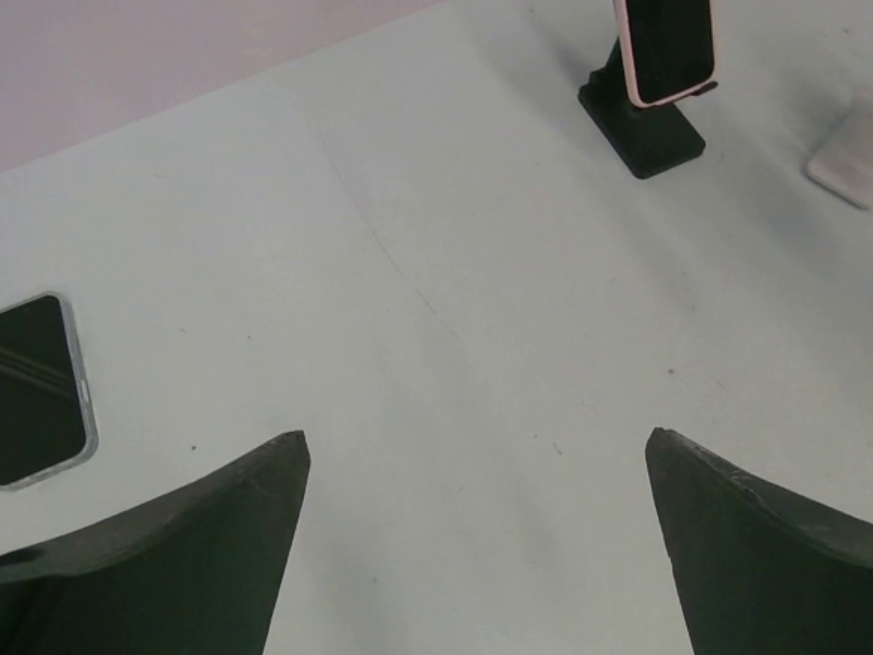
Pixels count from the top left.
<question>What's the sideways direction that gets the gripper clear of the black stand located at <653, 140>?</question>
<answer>left</answer>
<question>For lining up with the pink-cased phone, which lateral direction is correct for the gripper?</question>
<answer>right</answer>
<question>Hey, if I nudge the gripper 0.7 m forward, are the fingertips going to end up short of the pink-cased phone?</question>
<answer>no</answer>
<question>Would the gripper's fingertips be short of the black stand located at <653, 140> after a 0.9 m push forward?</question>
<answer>no</answer>
